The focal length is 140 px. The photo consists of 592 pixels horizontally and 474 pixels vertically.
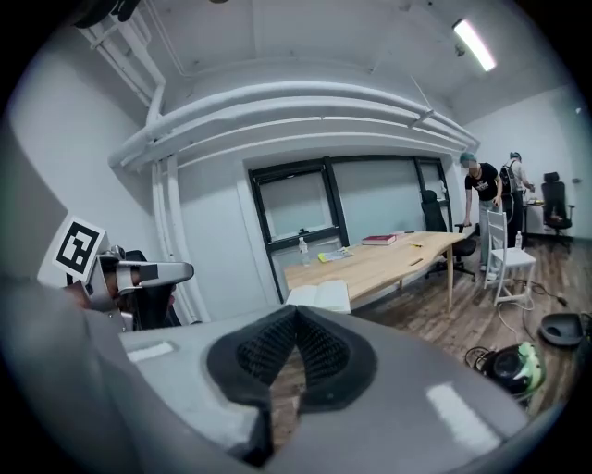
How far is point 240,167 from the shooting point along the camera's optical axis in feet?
3.929

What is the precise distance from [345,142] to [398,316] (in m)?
1.900

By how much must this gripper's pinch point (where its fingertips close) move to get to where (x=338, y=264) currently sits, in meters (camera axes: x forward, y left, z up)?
(0.852, -0.303, -0.139)

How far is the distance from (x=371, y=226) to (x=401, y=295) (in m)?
0.966

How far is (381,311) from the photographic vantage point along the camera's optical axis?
1.256 m

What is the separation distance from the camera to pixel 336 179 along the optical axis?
167.1cm

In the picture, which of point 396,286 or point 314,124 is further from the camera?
point 396,286

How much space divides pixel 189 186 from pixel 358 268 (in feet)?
5.368

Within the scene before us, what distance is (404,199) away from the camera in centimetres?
181.5

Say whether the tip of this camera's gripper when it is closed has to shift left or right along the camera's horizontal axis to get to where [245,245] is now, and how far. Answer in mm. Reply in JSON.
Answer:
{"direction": "left", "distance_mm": 462}

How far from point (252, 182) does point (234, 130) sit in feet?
1.957

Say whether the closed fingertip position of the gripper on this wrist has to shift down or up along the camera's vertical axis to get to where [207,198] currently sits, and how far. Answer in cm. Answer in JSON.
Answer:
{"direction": "up", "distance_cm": 42.1}

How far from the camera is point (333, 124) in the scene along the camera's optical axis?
1221mm

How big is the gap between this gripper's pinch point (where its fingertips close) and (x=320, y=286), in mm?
612

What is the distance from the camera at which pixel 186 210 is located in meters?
1.156

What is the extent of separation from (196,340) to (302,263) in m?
1.097

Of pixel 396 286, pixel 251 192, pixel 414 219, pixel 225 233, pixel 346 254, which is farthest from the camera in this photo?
pixel 414 219

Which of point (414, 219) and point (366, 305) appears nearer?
point (366, 305)

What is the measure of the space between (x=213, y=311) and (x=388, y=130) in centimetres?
296.6

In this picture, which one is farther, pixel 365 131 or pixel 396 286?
pixel 396 286

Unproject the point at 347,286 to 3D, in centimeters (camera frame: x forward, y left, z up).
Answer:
(63.4, -24.6, -23.9)

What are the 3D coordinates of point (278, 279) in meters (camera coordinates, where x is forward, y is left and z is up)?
(1.664, 0.213, -0.513)

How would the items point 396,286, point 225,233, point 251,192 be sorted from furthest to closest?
1. point 396,286
2. point 251,192
3. point 225,233

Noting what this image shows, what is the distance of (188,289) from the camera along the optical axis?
3.288 ft

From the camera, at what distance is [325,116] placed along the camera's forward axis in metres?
1.026

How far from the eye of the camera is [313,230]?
5.468 feet

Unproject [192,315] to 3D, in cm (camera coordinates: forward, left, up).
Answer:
(101.7, 95.3, -72.0)
